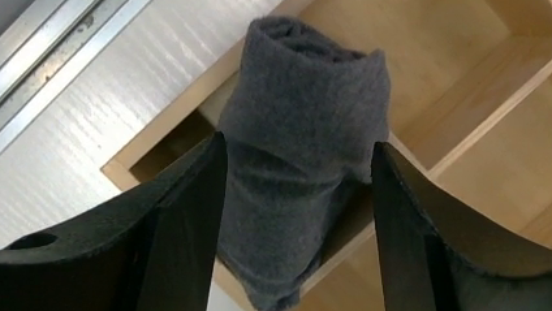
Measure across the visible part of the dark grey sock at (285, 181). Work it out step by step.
Physical size ~ 9.1 cm
Opposite edges: (249, 297), (331, 40)
Size in pixels = sqrt((331 - 249)**2 + (297 - 40)**2) = 270 px
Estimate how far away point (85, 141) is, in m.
0.218
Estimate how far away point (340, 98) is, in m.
0.150
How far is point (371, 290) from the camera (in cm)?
23.4
